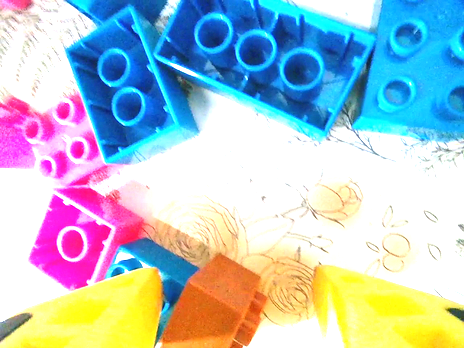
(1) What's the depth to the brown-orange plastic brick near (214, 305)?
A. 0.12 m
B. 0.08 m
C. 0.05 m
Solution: B
